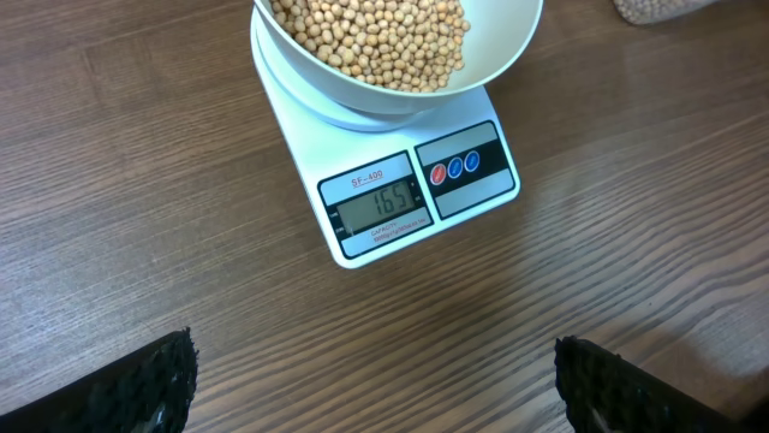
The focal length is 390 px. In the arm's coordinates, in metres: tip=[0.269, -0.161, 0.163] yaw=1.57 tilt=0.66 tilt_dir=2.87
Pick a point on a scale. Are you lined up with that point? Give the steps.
Scale: pixel (359, 156)
Going straight down, the gripper lands at: (330, 312)
Offset right in the picture ≈ 0.014 m
Offset up in the picture ≈ 0.103 m
Picture right, in the arm's axes = (cos(yaw), sin(yaw)) = (cos(1.57), sin(1.57)) = (0.001, 1.000)
Picture up, in the arm's axes = (-sin(yaw), cos(yaw)) = (-1.000, 0.001)
Move = offset right · picture right + offset up · picture up = 0.014 · (0.001, 1.000) + 0.103 · (-1.000, 0.001) = (-0.103, 0.014) m
New position = tip + move = (0.269, -0.161) + (-0.103, 0.014) = (0.166, -0.147) m
Distance to move = √((-0.103)² + 0.014²) = 0.104 m
Lined up (within 0.02 m)? 0.104 ≥ 0.02, so no
